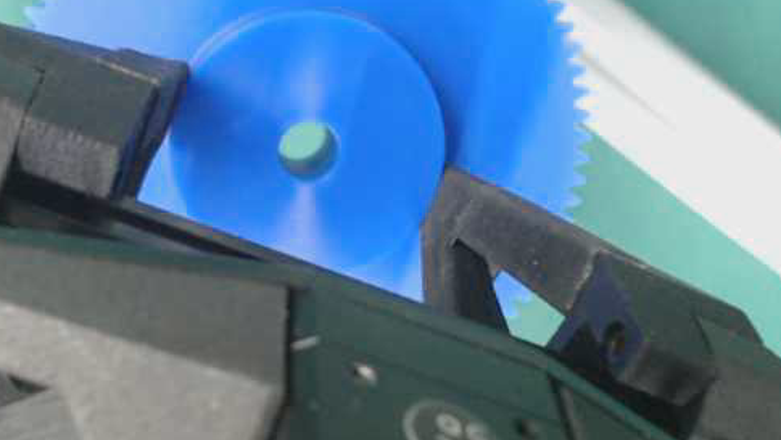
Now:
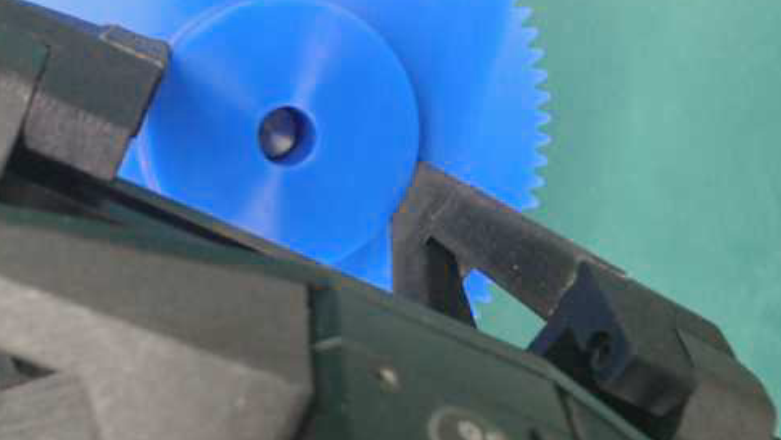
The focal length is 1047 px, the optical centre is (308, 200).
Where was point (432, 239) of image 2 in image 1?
moved
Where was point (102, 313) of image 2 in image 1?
moved
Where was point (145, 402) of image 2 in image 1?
moved
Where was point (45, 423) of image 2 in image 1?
moved
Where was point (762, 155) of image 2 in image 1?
out of view
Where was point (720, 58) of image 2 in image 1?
out of view
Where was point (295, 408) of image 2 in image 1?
moved
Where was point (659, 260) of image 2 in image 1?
out of view
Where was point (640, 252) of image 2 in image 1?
out of view
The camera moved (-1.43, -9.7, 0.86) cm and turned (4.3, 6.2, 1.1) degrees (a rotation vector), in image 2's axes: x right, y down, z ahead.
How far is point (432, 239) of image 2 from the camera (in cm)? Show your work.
In image 1: it moved, so can't triangulate
Depth by eye ≈ 17.9 cm
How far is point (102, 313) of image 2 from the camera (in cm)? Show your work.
In image 1: it moved, so can't triangulate
Depth by eye ≈ 9.1 cm
